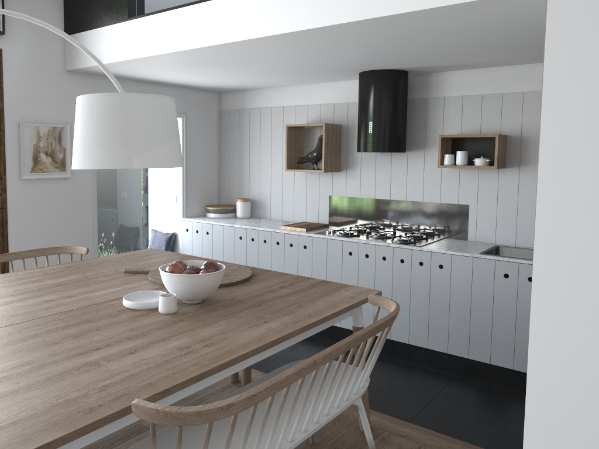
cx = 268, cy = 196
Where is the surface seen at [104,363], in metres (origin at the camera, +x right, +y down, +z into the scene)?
(-0.56, 0.56, 1.74)

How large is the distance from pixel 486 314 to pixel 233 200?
3054 mm

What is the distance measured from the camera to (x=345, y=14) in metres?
2.73

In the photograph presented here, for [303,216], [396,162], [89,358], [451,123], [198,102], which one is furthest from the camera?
[198,102]

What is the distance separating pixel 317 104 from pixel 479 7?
2726 mm

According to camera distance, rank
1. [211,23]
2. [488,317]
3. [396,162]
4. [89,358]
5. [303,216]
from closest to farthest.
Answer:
[89,358], [211,23], [488,317], [396,162], [303,216]

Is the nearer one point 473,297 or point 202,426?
point 202,426

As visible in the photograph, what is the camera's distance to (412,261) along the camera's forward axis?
3.99 metres

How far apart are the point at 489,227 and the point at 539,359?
3826 mm

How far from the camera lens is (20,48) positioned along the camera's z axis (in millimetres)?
4121

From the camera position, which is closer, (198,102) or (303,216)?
(303,216)

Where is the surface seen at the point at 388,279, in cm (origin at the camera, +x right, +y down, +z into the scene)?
(95, 66, 412)

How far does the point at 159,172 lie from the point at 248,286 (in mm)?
3312

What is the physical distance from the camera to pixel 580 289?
1.93 ft

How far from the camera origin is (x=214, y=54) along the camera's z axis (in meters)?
3.65

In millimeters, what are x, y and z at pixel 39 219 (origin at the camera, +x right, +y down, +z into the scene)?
(-1927, 190, 4329)

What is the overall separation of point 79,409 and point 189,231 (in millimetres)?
4122

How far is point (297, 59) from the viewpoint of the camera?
150 inches

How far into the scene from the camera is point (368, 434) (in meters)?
2.35

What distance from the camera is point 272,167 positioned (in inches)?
217

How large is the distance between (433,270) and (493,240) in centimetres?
66

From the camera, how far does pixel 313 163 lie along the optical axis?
4.98 m

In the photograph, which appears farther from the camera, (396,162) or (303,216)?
(303,216)
